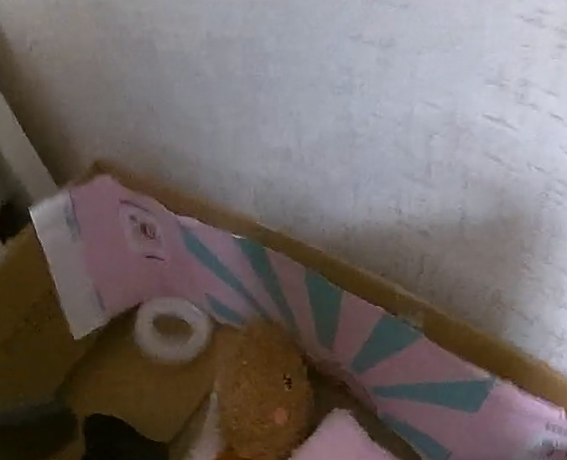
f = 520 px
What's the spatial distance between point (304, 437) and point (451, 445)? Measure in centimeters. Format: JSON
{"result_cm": 6.5}
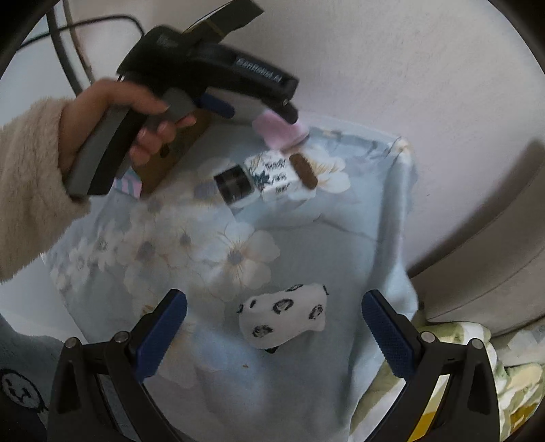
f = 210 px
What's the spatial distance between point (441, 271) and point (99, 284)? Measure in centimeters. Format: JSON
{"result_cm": 55.6}
